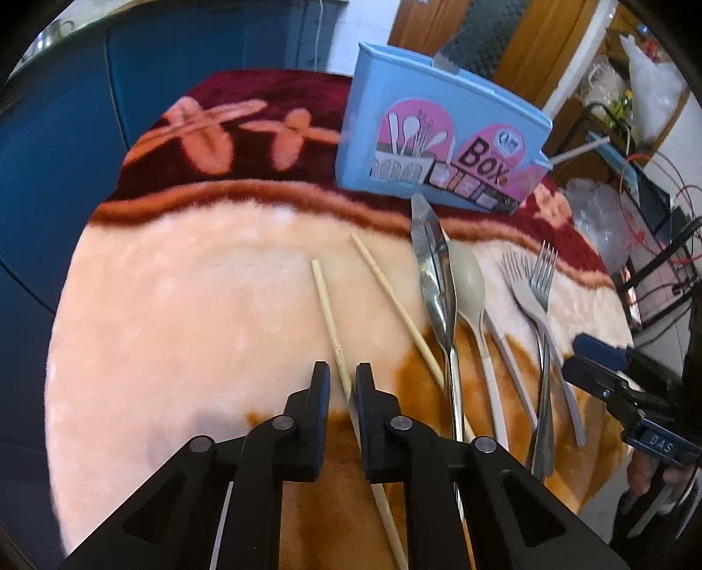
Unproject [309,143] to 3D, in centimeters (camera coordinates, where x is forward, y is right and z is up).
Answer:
(21.0, -3.2, 13.9)

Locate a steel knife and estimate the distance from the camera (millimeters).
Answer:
(432, 280), 154 millimeters

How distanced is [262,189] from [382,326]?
121 mm

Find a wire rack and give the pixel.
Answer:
[658,245]

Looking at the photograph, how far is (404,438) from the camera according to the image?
0.068 meters

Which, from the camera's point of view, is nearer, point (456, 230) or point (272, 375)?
point (272, 375)

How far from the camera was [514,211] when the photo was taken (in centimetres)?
22.7

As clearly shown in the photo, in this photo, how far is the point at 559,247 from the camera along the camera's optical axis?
22.2 centimetres

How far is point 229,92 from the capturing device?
0.805ft

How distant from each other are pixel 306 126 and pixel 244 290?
18.5cm

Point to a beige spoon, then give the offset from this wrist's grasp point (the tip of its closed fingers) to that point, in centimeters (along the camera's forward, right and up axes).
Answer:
(470, 285), offset (2.0, 7.5, 4.4)

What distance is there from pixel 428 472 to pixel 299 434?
0.039 meters

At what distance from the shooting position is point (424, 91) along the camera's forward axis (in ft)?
0.394

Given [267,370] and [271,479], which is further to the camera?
[267,370]

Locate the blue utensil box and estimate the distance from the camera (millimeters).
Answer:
[438,145], 155 millimeters

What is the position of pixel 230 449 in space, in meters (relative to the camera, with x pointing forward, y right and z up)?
(0.068, -0.035, -0.045)

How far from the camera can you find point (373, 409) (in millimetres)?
84

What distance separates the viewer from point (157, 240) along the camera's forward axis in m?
0.138

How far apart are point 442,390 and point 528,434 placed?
0.074 meters

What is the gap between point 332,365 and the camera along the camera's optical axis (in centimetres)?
12.9

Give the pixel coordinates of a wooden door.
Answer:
(505, 40)

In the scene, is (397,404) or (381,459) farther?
(397,404)
